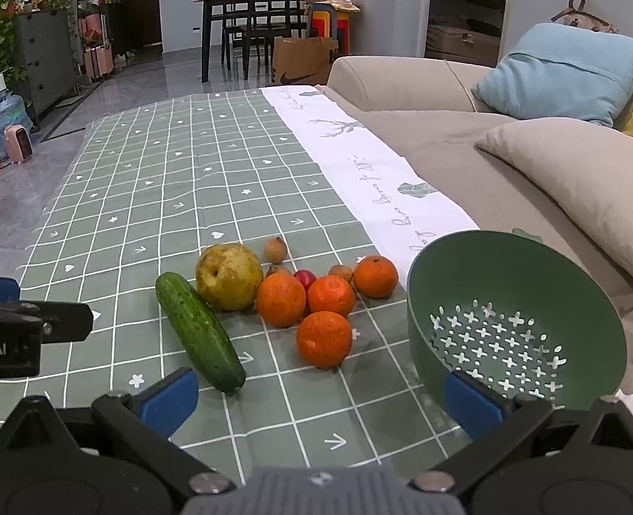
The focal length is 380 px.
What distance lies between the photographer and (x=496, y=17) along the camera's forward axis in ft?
11.69

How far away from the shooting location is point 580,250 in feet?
1.48

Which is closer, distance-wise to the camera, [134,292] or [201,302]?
[201,302]

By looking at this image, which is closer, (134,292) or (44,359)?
(44,359)

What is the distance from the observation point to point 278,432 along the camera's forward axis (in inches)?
10.37

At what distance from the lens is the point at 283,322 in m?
0.34

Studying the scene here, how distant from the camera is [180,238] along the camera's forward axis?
1.476 feet

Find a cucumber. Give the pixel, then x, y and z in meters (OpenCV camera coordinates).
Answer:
[200, 331], at (-0.095, 0.059, 0.297)

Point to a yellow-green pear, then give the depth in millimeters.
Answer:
(229, 277), 322 millimeters

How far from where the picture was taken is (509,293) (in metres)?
0.35

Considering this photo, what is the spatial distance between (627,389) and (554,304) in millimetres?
131

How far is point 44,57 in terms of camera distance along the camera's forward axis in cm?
227.4

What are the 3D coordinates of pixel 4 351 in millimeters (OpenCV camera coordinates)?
(-102, 28, 91)

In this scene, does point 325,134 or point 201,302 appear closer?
point 201,302

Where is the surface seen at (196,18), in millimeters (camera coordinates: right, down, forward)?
(-1543, -3104, 4066)

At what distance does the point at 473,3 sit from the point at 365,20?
2281 millimetres

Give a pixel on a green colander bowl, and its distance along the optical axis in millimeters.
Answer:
(515, 320), 348 millimeters

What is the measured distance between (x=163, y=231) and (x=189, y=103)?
610mm

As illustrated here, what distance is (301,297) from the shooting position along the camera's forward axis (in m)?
0.34

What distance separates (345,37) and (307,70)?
490 millimetres
